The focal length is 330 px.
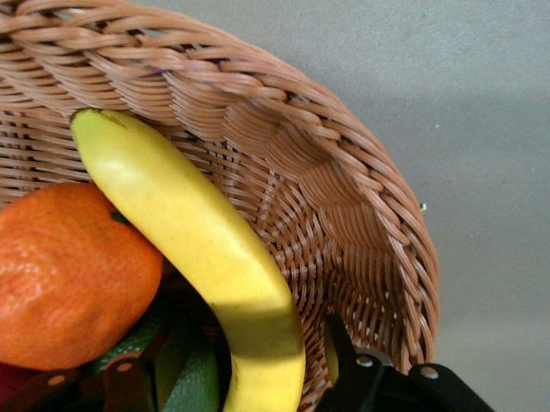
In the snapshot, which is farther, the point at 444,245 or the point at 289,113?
the point at 444,245

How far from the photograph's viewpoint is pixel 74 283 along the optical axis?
0.117 metres

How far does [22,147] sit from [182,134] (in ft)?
0.243

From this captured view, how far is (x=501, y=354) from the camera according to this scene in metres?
0.232

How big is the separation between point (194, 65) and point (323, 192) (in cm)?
7.9

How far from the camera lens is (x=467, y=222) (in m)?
0.197

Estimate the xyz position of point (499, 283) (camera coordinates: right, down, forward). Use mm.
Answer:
(144, 49, 213)

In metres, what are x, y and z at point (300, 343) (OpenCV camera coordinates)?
(0.010, 0.061, 0.148)

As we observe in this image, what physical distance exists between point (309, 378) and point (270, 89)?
0.155 m

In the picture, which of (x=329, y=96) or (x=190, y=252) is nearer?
(x=329, y=96)

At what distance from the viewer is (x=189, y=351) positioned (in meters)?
0.156

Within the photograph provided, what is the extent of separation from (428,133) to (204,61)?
0.423ft

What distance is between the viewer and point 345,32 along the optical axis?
0.160 meters

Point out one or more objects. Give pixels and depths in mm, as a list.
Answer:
- banana [206,249]: 128 mm

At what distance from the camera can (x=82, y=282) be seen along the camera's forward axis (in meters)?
0.118

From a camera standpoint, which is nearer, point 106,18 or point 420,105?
point 106,18

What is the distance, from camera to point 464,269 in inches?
8.17

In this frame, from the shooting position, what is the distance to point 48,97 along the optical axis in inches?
5.16
